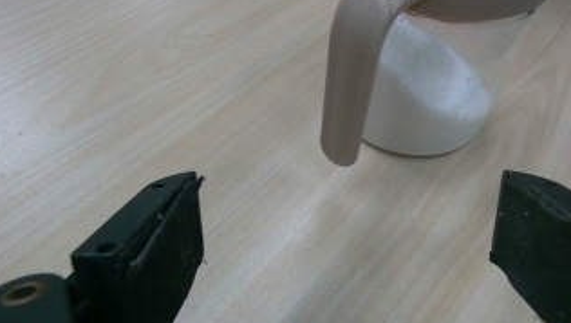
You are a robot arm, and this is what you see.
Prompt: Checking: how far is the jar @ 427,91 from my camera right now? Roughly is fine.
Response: About 160 millimetres.

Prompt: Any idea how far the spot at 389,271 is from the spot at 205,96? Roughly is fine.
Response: About 137 millimetres, straight-line.

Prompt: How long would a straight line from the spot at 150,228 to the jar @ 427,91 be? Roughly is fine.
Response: My estimate is 126 millimetres.

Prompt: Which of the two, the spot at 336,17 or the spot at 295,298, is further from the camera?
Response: The spot at 295,298, by depth.

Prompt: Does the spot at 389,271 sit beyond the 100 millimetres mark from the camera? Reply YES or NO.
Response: YES

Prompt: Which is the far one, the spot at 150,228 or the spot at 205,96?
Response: My answer is the spot at 205,96.

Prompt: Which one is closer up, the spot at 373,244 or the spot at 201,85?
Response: The spot at 373,244, I think.

